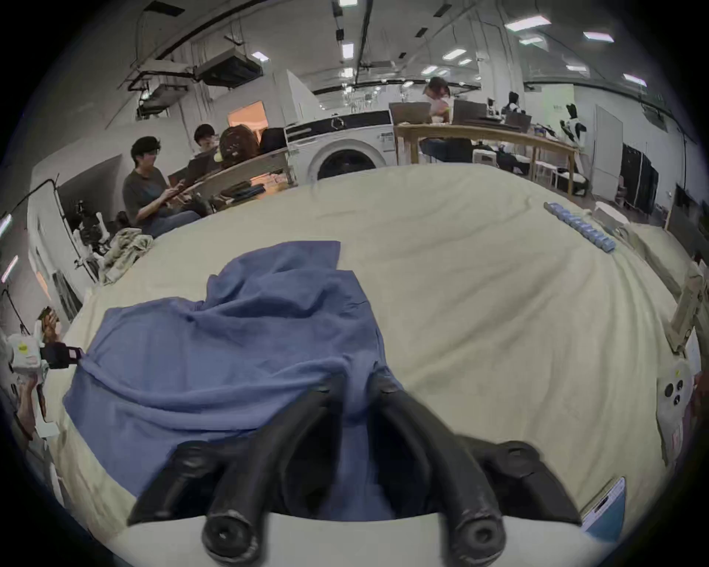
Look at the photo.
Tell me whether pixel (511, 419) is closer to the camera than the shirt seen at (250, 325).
Yep.
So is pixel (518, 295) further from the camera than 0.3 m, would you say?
Nope.
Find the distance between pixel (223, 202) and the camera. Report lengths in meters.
1.620 m.
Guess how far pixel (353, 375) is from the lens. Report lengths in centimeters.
11.4 cm.
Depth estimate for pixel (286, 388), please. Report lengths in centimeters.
11.5 cm.
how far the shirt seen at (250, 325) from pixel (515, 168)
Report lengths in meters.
4.224 m.
